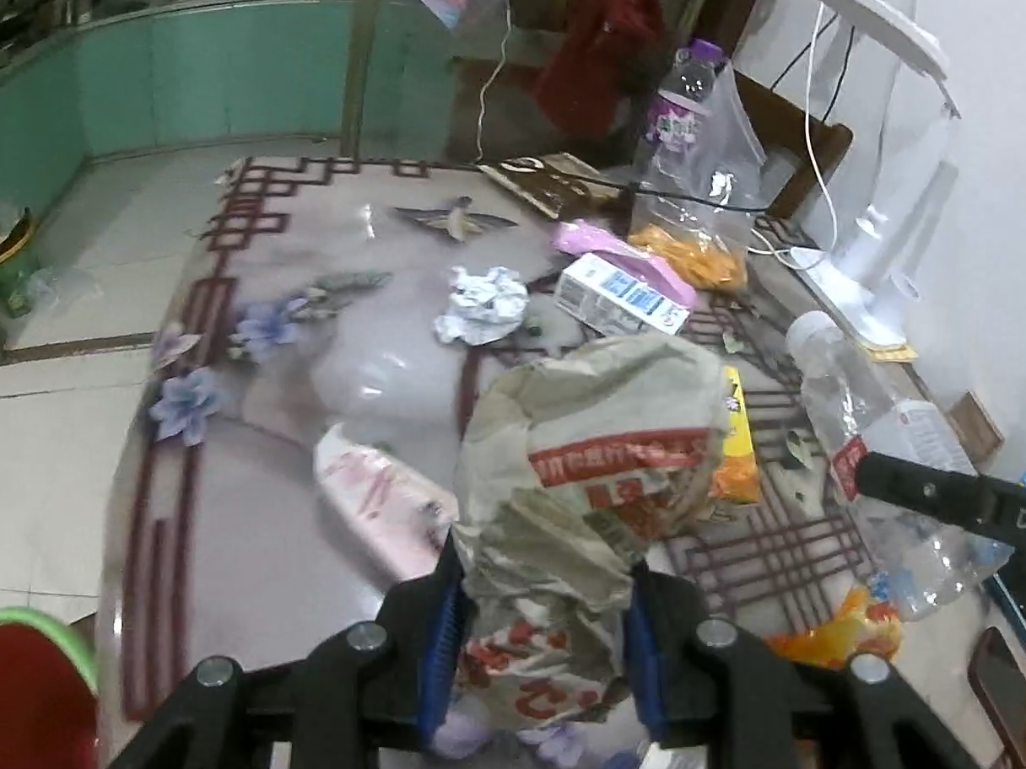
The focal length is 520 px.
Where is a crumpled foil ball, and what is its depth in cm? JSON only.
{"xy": [481, 303], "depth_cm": 38.5}
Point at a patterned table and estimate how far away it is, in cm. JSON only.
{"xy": [278, 400], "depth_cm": 32.6}
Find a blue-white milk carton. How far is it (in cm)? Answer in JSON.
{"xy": [620, 293], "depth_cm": 43.9}
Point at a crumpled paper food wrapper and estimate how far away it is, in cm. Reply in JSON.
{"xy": [591, 467], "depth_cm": 8.6}
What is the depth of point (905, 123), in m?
0.573
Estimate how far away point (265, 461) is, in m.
0.295
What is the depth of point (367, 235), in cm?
46.7
